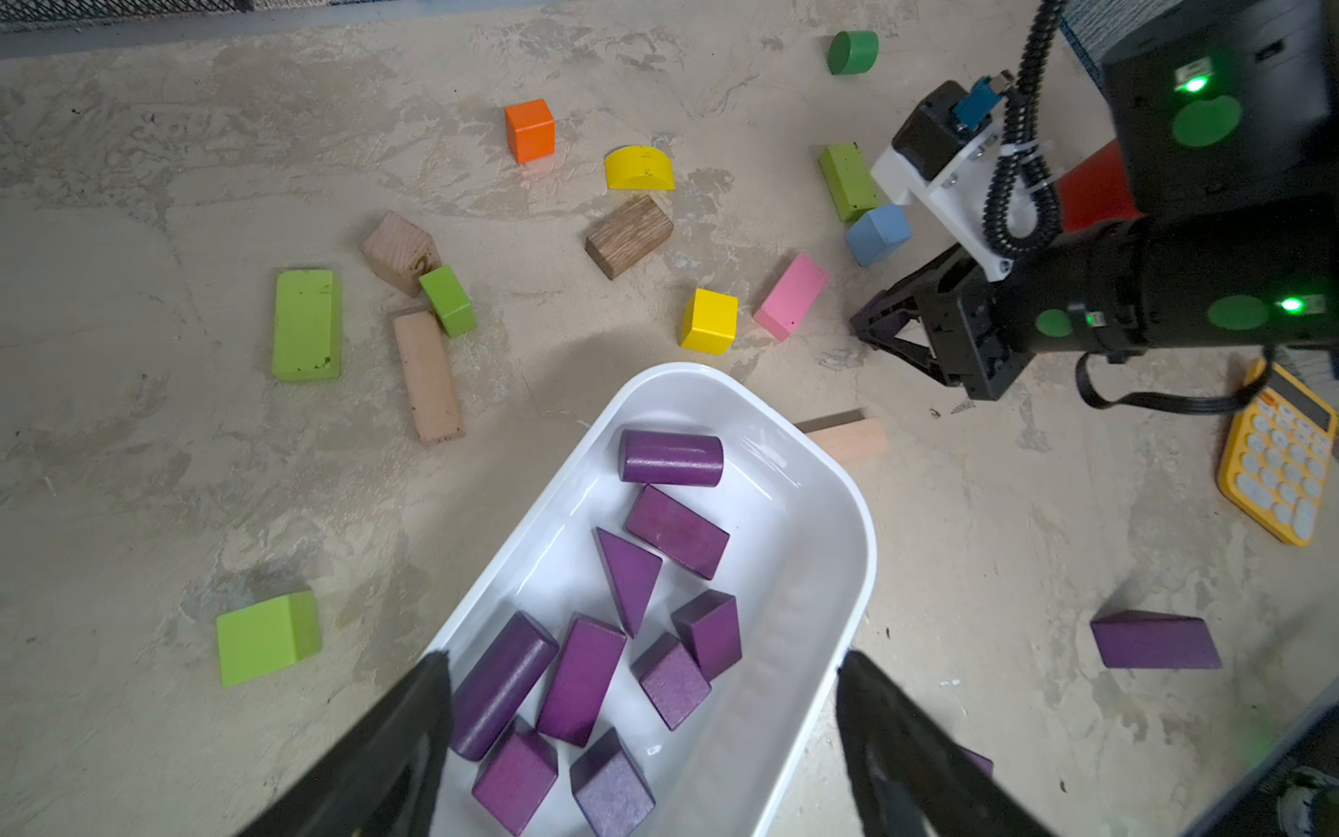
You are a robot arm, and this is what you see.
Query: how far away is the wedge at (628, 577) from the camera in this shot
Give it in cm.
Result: 25.0 cm
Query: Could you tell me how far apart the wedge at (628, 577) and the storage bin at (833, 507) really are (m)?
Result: 0.120 m
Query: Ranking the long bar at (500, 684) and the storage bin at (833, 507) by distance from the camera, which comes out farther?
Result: the storage bin
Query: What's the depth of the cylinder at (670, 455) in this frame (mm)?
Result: 270 mm
